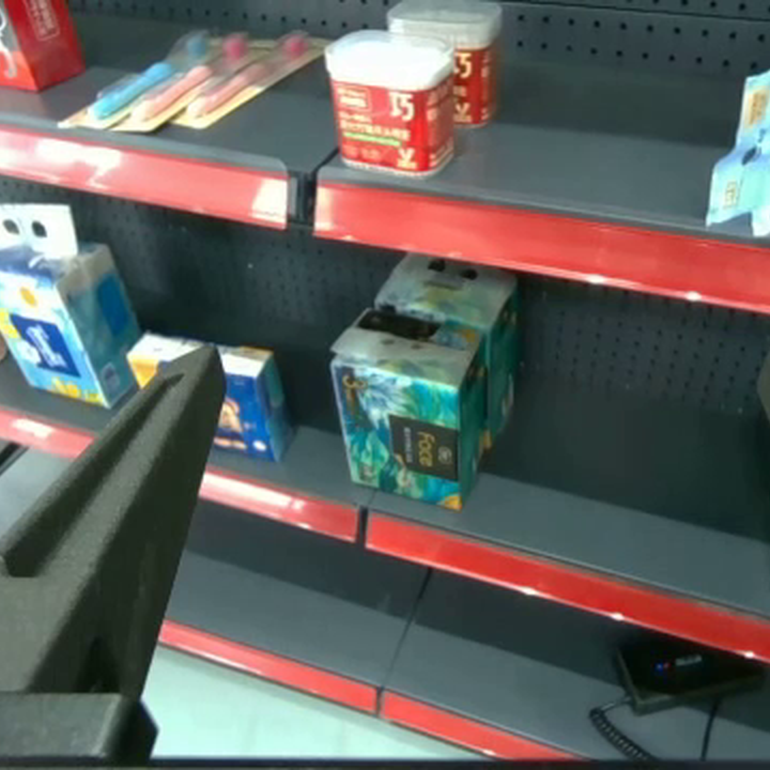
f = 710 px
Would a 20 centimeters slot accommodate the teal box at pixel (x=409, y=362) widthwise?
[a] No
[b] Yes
[b]
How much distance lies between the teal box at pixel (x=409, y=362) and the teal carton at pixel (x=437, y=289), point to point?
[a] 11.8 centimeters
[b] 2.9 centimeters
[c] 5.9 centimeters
[a]
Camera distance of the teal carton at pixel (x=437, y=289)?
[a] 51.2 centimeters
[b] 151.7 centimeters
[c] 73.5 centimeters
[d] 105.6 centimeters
[c]
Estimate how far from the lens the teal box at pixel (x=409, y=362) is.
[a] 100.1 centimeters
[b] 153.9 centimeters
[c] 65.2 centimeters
[c]
